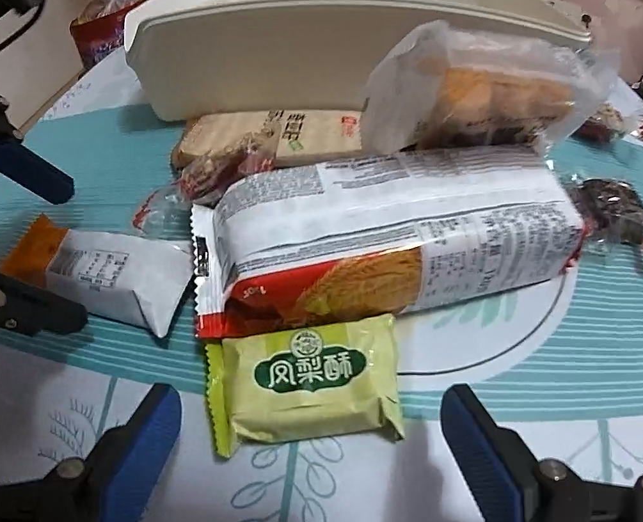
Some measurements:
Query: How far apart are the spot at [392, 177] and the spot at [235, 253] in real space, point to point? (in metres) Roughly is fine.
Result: Approximately 0.07 metres.
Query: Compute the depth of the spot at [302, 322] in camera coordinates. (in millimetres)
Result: Approximately 140 millimetres.
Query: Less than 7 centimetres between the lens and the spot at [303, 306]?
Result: No.
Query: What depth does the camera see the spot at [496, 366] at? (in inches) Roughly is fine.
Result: Approximately 6 inches.
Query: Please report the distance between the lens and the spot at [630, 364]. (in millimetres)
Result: Approximately 136 millimetres.
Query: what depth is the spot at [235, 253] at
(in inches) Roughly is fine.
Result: Approximately 5 inches.
